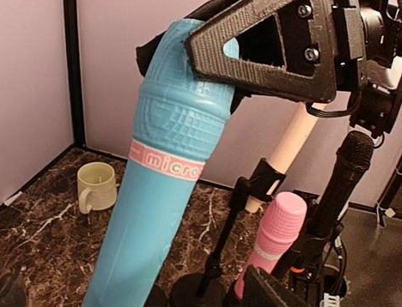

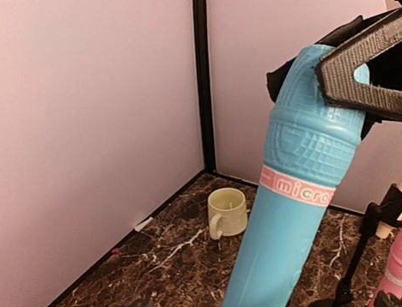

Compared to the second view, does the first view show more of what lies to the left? No
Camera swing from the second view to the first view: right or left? Right
